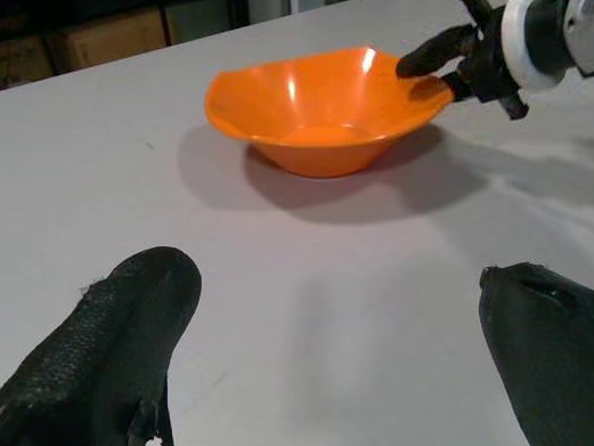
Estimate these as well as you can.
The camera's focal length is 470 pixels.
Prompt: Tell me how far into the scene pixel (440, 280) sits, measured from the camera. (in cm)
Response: 26.4

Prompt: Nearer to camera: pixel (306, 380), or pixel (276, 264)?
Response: pixel (306, 380)

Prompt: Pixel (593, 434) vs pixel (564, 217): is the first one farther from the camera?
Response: no

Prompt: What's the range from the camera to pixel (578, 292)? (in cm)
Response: 7.5

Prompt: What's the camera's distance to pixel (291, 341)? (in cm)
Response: 23.3

